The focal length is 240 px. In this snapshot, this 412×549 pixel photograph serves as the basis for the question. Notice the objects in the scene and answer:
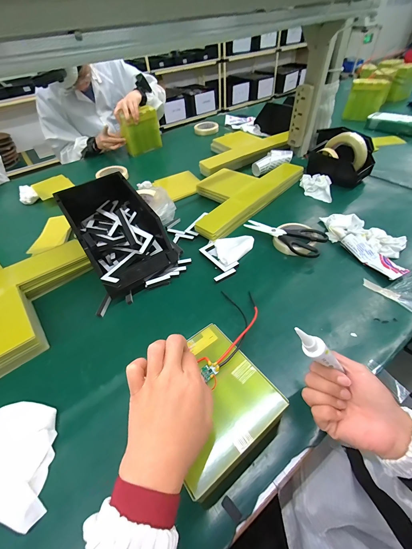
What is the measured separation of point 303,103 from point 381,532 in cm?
100.3

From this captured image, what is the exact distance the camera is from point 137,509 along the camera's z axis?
0.594 feet

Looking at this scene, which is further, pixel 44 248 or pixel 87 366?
pixel 44 248

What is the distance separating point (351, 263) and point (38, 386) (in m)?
0.630

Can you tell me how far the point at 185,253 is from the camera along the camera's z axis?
0.576 m

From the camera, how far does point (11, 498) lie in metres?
0.288

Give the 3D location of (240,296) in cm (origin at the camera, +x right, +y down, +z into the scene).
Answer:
(6.9, 4.3, 48.2)

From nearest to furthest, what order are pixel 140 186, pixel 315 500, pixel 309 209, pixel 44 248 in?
1. pixel 315 500
2. pixel 44 248
3. pixel 309 209
4. pixel 140 186

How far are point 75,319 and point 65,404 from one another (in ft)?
0.524

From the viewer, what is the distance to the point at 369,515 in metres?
0.364

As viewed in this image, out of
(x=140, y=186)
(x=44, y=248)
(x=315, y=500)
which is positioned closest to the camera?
(x=315, y=500)

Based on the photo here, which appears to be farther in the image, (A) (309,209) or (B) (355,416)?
(A) (309,209)

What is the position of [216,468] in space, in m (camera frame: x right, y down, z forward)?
(0.011, 0.199, 0.249)

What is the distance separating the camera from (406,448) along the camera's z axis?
0.243 metres

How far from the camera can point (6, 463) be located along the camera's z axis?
0.306 meters

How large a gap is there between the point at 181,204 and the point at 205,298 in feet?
1.307

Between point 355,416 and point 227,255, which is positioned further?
point 227,255

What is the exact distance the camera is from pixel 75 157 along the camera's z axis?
3.483 ft

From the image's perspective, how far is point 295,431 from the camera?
0.320 metres

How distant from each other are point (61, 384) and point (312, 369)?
374mm

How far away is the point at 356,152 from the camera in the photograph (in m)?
0.689

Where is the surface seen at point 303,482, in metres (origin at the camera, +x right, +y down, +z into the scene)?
(0.158, 0.335, 0.392)

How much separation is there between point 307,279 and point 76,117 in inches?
43.53
